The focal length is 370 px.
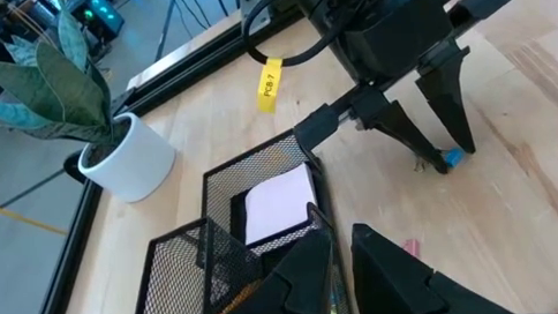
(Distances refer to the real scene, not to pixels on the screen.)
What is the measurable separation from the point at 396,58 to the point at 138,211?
1.283 ft

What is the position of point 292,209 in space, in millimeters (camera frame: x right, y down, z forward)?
(12, 45, 319)

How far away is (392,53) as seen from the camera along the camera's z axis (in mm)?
225

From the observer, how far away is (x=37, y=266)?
242.4 cm

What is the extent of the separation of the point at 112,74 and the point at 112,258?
3.882 metres

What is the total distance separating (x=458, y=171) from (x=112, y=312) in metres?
0.375

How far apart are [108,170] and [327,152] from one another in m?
0.274

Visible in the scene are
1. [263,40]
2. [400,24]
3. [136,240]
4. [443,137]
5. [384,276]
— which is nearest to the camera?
[384,276]

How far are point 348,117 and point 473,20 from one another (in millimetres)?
112

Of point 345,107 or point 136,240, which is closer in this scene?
point 345,107

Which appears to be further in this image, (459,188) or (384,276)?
(459,188)

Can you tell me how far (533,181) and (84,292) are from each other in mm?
478

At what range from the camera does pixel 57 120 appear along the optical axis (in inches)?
16.84

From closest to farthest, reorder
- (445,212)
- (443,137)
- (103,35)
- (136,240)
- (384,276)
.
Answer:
1. (384,276)
2. (445,212)
3. (443,137)
4. (136,240)
5. (103,35)

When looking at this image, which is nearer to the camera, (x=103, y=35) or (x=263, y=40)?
(x=263, y=40)

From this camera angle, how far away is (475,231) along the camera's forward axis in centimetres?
24.8

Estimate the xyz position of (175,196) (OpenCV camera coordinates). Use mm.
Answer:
(-127, 50, 471)

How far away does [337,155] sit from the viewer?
365mm

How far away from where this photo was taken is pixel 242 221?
1.135 feet

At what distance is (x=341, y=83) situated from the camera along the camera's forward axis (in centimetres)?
42.8

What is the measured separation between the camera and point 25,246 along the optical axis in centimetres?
267.2

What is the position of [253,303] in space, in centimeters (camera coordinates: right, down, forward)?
(-0.4, 2.5, 6.3)

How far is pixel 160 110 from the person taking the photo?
25.58 inches
